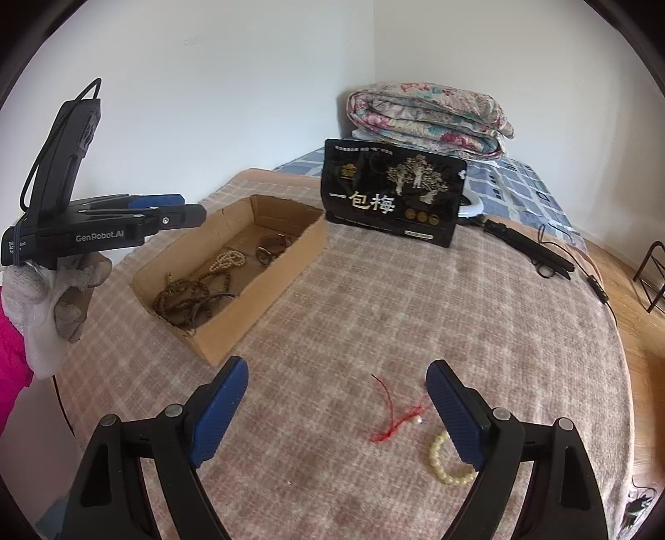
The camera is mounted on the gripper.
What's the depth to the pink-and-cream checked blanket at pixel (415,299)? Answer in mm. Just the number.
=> 315
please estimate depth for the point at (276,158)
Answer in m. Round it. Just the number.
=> 0.77
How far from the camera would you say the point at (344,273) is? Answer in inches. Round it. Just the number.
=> 14
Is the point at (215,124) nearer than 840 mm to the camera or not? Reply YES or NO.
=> YES.
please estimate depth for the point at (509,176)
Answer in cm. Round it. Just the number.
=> 81
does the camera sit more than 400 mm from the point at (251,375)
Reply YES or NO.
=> NO.
